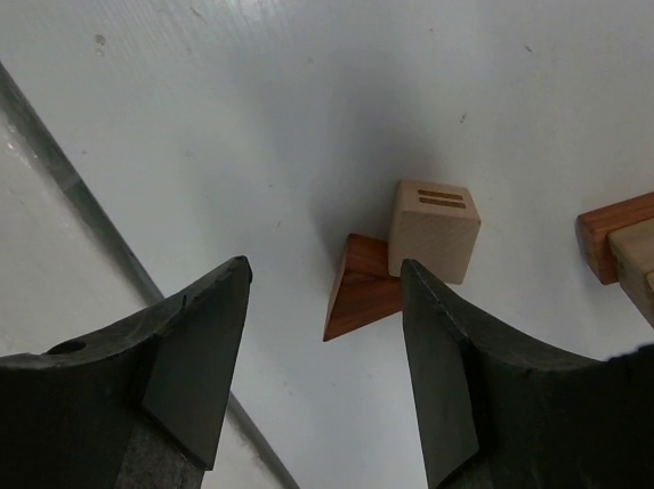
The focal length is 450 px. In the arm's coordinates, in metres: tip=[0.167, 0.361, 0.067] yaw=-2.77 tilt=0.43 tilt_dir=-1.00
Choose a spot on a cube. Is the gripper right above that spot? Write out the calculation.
Cube: at (435, 223)
Spot straight below the gripper: (339, 199)
Offset right in the image ~ 0.038 m
Offset up in the image ~ 0.004 m
Image right, in the arm's axes = (cos(yaw), sin(yaw)) = (cos(-2.77), sin(-2.77)) = (-0.932, -0.363)
Image up, in the arm's axes = (-sin(yaw), cos(yaw)) = (0.363, -0.932)
Move = offset right * image right + offset up * image up = 0.038 * (-0.932, -0.363) + 0.004 * (0.363, -0.932) = (-0.034, -0.018) m
Goal = tip + move = (0.167, 0.361) + (-0.034, -0.018) = (0.133, 0.343) m
Length of the move = sqrt((-0.034)**2 + (-0.018)**2) = 0.038 m
Lined up (within 0.02 m)? 0.038 >= 0.02, so no
